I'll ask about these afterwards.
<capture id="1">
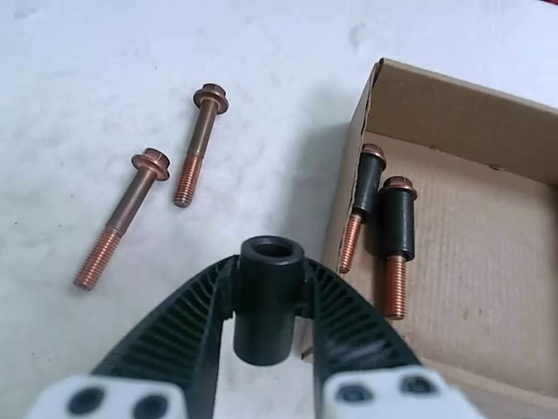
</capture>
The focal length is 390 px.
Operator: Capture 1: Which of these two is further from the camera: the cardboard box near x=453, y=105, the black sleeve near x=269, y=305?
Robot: The cardboard box is more distant.
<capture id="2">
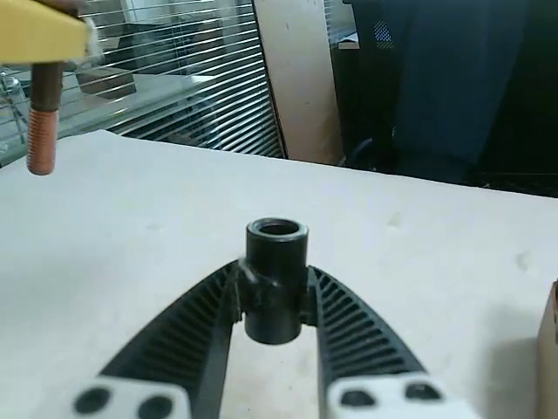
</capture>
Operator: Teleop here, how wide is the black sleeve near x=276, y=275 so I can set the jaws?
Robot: Something like 22 millimeters.
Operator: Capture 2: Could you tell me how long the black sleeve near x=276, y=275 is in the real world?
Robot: 42 millimeters or so.
